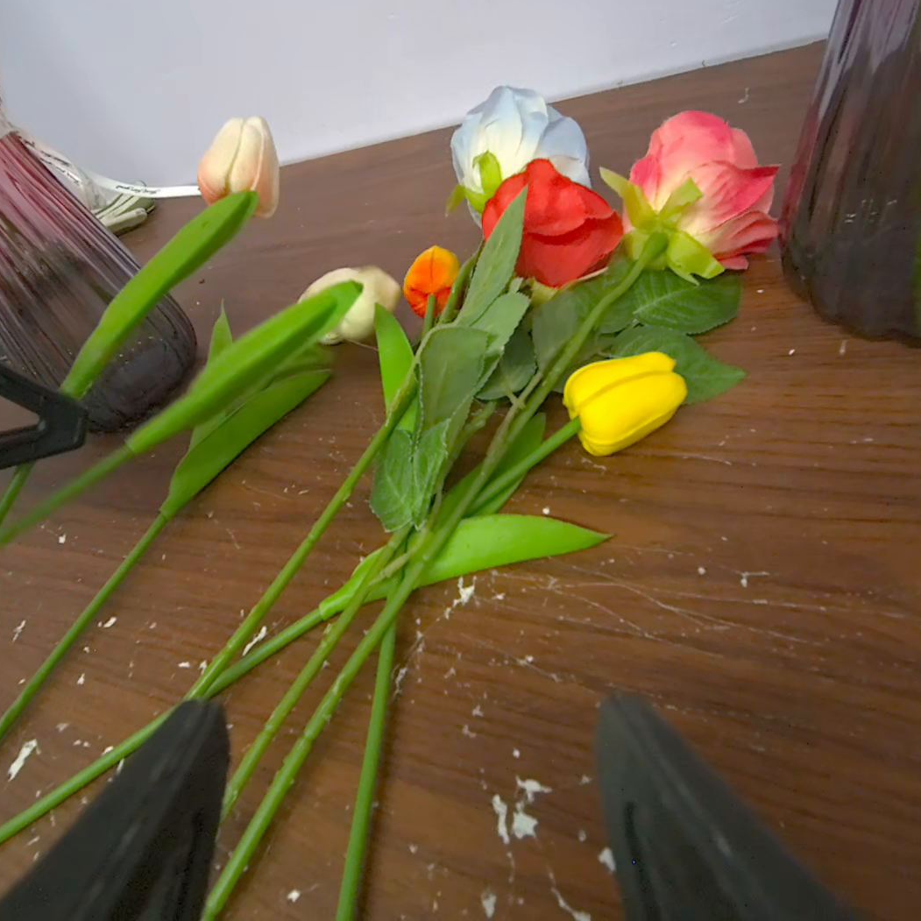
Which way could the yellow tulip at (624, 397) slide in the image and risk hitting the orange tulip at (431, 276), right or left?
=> left
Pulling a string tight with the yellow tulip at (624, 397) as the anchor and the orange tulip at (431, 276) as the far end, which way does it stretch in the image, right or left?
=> left
